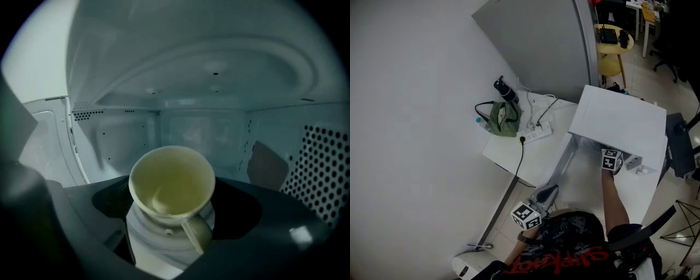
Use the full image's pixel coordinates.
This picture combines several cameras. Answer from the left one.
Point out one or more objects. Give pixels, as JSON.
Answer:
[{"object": "cup", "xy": [172, 186]}, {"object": "microwave", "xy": [191, 128]}]

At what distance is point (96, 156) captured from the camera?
0.143 m
